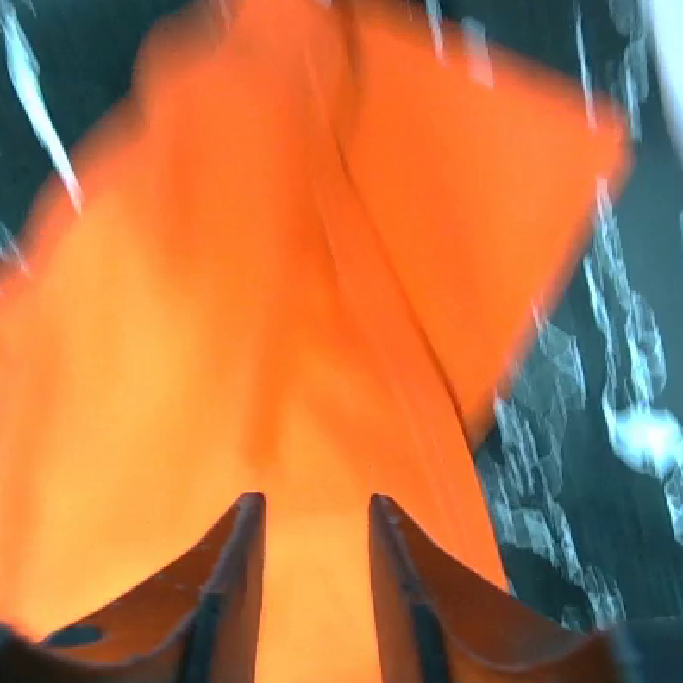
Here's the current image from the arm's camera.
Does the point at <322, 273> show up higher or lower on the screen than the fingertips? higher
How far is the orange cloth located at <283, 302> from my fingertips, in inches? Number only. 4.5
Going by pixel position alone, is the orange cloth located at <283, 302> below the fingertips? no
